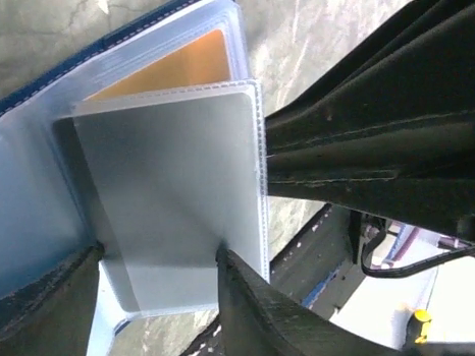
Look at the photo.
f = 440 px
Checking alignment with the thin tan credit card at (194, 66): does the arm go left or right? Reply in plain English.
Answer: Right, judging by the image.
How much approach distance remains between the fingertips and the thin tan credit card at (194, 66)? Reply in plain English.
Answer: The thin tan credit card at (194, 66) is 41 mm ahead.
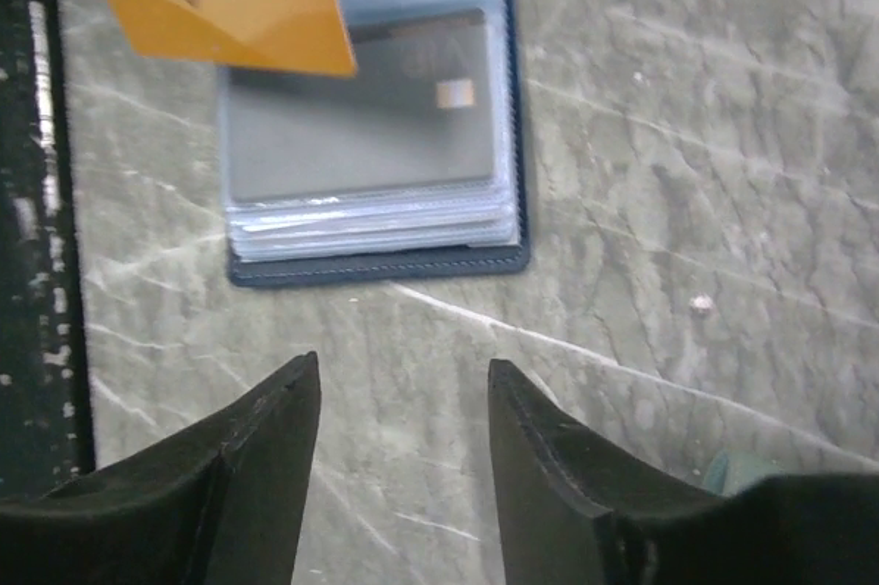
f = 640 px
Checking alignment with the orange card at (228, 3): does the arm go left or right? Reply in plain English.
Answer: Left, judging by the image.
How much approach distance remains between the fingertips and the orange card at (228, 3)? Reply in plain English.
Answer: The orange card at (228, 3) is 79 mm ahead.
